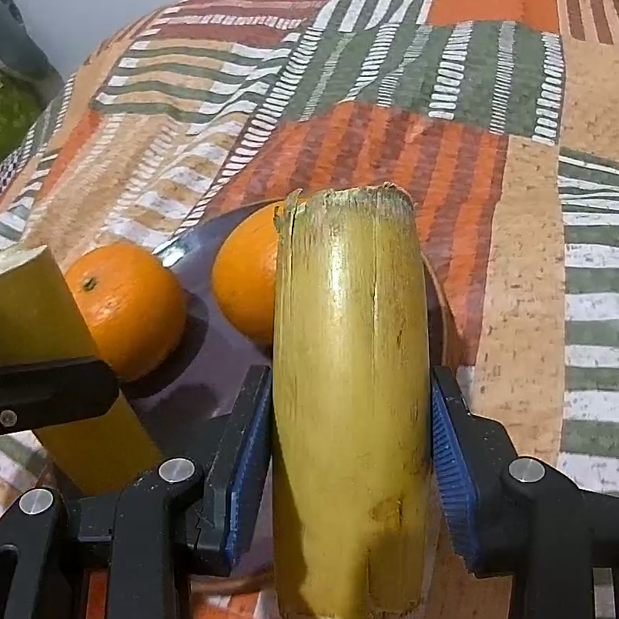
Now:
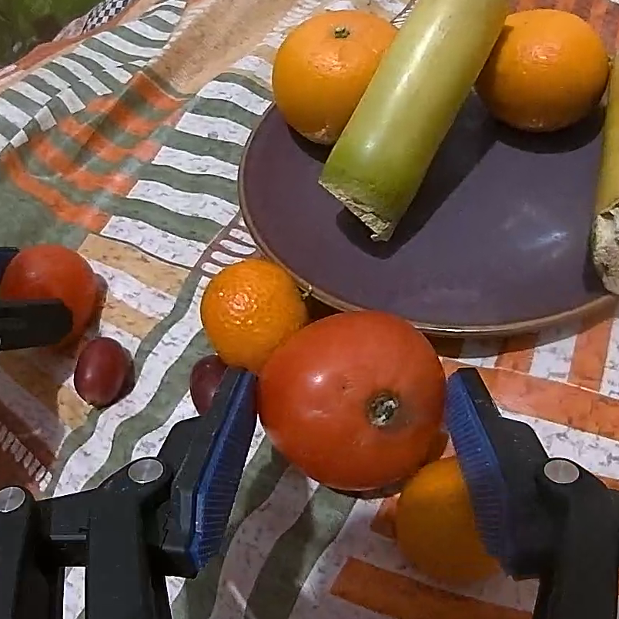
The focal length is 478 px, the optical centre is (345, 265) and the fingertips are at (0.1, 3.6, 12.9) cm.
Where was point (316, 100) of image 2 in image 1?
[99, 345]
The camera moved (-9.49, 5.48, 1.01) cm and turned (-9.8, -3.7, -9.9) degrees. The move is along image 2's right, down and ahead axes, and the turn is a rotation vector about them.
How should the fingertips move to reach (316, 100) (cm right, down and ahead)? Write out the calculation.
In image 1: (99, 345)
Lens distortion: too large to triangulate
Depth by eye ≈ 18.6 cm
Right of the camera ≈ -1.2 cm
Down from the camera ≈ -6.7 cm
From the fingertips = (right, down, depth) - fingertips = (-1.2, -6.7, 18.6) - (0.1, 3.6, 12.9) = (-1.3, -10.3, 5.7) cm
Between the fingers? no
